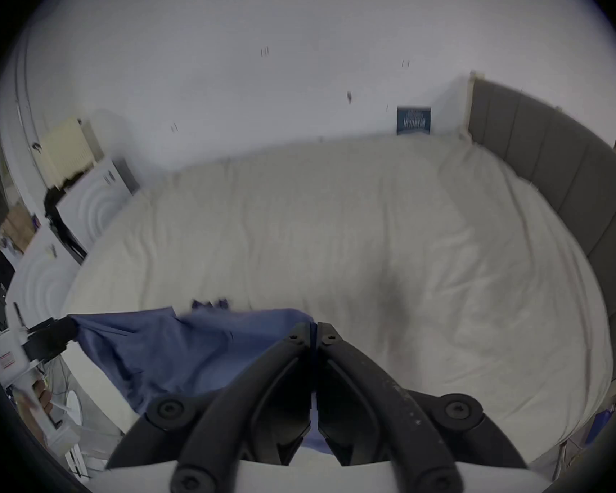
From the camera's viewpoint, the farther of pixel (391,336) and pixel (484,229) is pixel (484,229).
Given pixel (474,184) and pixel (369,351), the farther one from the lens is pixel (474,184).
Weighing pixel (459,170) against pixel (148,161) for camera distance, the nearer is pixel (459,170).
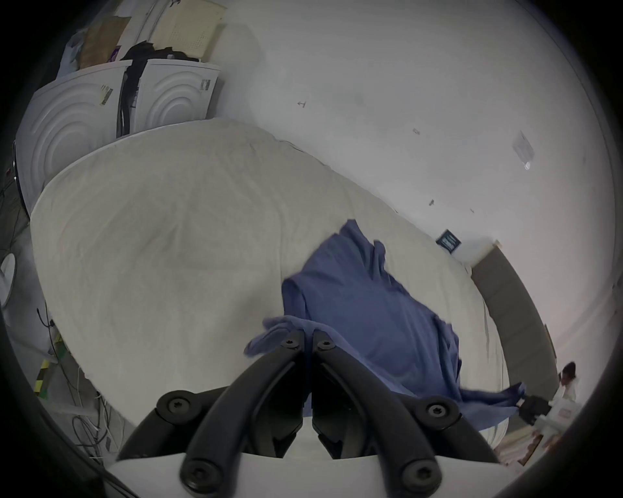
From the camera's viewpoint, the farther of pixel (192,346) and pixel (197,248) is pixel (197,248).
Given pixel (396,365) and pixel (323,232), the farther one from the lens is pixel (323,232).
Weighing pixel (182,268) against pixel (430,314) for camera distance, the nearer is pixel (182,268).
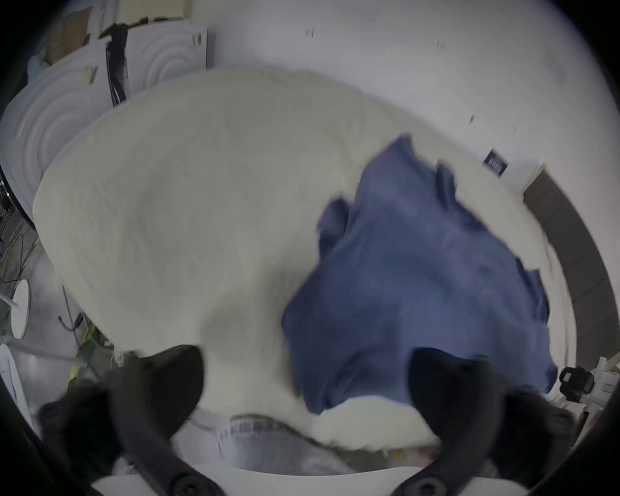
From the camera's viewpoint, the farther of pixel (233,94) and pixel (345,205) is pixel (233,94).
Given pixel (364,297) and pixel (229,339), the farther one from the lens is pixel (364,297).
